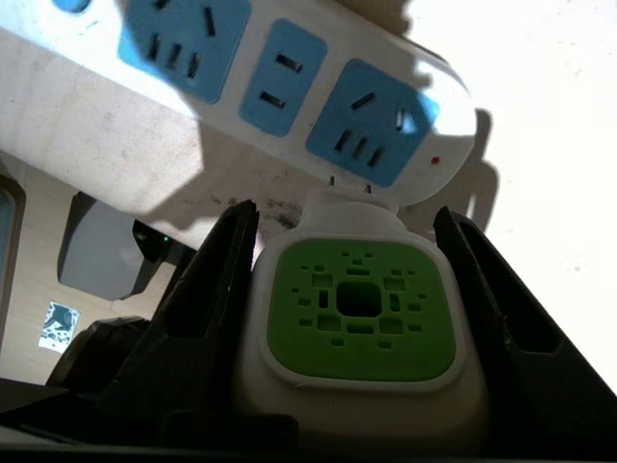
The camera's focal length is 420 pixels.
the point at (414, 105) camera range:
15.5 centimeters.
camera-to-point at (154, 404) distance:
6.9 centimeters.
the point at (13, 98)/the point at (357, 330) farther from lens:
The point at (13, 98).
closer one (the point at (408, 208), the point at (481, 281)):
The point at (481, 281).
distance from camera to the point at (83, 80):
17.1 centimeters.
